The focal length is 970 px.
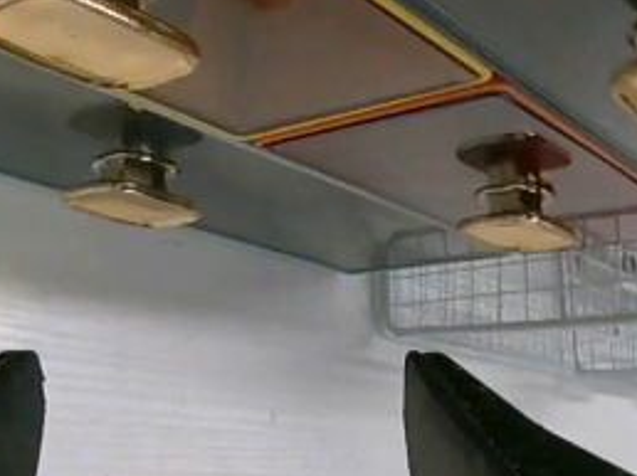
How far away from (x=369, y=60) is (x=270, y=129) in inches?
1.88

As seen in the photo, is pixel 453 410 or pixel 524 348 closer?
pixel 453 410

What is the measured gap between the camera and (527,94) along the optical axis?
21.8cm

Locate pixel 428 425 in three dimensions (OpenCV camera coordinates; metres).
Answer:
(0.014, 0.024, 0.126)

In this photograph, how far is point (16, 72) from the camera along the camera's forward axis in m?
0.207

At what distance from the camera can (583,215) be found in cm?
31.9

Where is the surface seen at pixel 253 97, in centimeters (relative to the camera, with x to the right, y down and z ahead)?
(-1.5, -3.2, 22.0)

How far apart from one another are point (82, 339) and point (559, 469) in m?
0.232

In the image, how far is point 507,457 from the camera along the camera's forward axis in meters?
0.098

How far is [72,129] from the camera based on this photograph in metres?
0.244

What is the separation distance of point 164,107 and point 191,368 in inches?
5.55

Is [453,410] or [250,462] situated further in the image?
[250,462]

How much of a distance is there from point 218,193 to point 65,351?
0.226ft

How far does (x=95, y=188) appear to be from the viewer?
257 millimetres

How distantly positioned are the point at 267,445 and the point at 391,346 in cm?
10.2

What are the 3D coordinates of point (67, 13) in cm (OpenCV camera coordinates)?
(-4.0, -3.5, 15.1)

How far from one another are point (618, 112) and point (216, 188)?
0.123m

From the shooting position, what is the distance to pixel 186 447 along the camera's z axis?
0.335 metres

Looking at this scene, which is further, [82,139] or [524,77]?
[82,139]

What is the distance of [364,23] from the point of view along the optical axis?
18.2 cm

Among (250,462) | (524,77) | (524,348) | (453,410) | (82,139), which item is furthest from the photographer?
(524,348)

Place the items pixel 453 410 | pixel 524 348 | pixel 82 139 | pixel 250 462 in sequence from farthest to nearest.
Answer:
pixel 524 348
pixel 250 462
pixel 82 139
pixel 453 410

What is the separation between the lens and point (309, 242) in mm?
372
